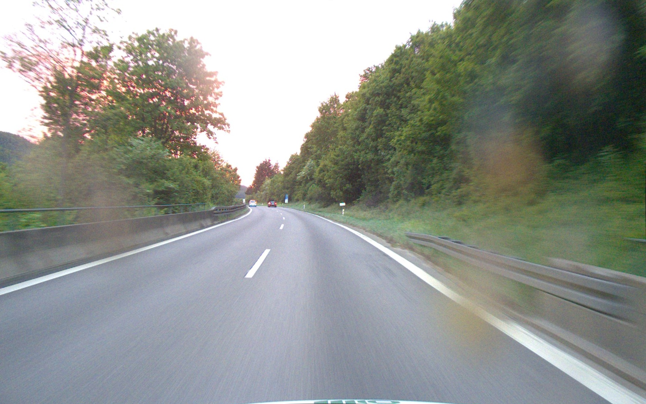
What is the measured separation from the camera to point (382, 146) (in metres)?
52.3

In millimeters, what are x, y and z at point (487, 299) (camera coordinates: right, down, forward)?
(2630, 1592, 8981)

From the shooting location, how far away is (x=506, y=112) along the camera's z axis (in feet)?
87.5

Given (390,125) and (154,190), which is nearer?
(154,190)

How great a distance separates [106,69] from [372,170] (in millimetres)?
32858

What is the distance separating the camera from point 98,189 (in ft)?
113

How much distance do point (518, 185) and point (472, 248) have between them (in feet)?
40.7

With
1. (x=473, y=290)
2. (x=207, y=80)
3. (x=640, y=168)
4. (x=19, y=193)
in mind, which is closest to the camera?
(x=473, y=290)

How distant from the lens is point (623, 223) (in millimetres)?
15106

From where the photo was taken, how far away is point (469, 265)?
11.0 m

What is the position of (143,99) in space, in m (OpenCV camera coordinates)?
(-14.34, -7.35, 42.15)

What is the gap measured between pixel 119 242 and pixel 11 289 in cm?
655

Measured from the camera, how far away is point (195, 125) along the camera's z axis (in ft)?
151

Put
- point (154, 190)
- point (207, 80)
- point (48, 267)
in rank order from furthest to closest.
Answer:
point (207, 80), point (154, 190), point (48, 267)

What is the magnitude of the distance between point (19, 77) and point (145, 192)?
9152 mm

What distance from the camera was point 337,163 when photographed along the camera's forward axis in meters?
69.6

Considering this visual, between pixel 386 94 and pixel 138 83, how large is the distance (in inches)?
936

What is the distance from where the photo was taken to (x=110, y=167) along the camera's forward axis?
3328cm

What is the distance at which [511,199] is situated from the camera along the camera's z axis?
2237 cm

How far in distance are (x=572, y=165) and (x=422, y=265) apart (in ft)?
46.4

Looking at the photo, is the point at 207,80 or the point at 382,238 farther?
the point at 207,80

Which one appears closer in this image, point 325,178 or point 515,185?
point 515,185

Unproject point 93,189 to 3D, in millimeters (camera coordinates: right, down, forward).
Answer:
(-14747, -563, 34144)
